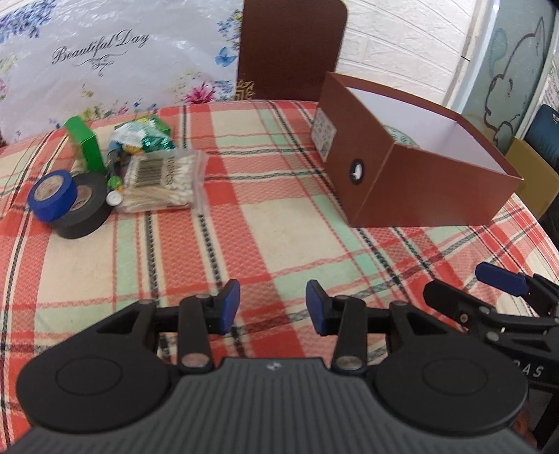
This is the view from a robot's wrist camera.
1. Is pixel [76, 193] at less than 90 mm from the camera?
No
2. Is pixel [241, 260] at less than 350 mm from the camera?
Yes
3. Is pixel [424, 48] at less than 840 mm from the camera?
Yes
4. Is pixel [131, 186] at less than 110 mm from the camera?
No
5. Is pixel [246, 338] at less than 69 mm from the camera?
No
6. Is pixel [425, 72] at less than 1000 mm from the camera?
Yes
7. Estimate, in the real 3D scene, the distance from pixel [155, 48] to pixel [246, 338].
425 mm
